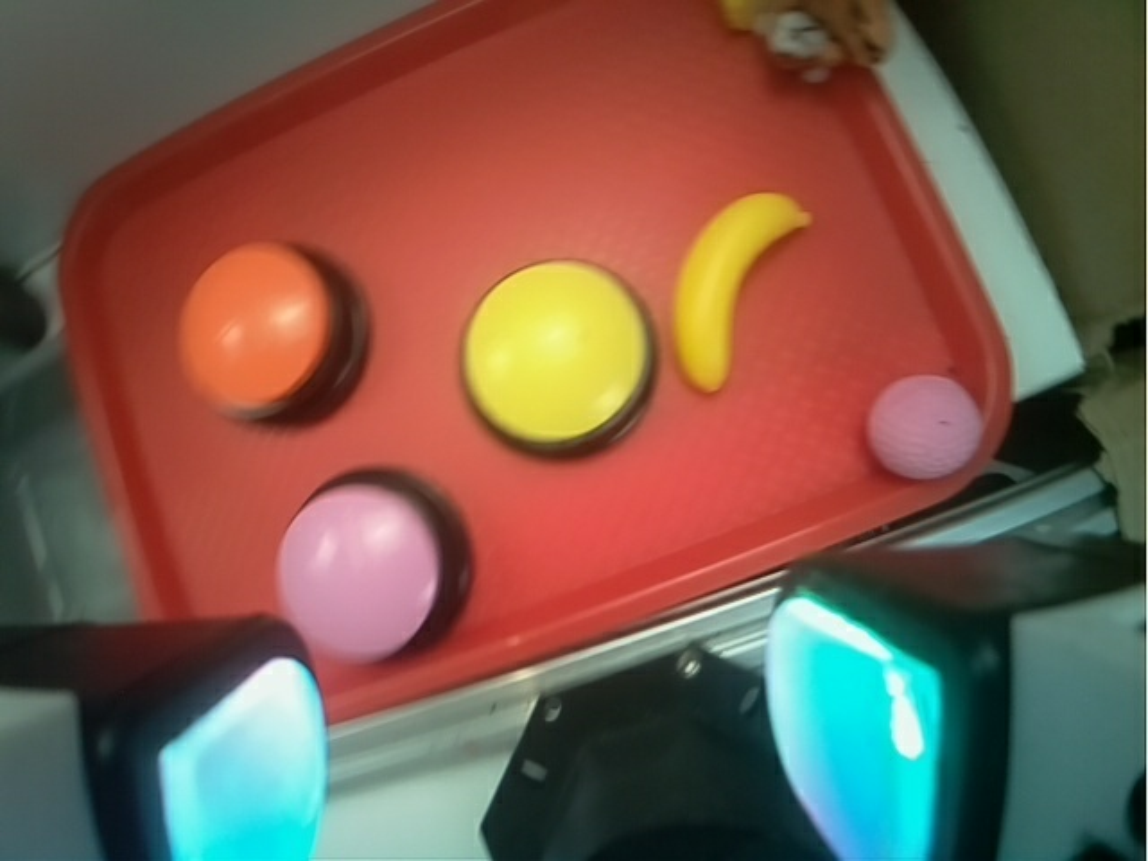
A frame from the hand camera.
Set the gripper width for the yellow button at <560, 350>: how wide is it? Give it in centimeters.

roughly 7.6 centimetres

How far do you reckon the smooth glossy yellow banana-like toy at <736, 237> is from the yellow button at <560, 350>? Give it in centimeters.

roughly 8.9 centimetres

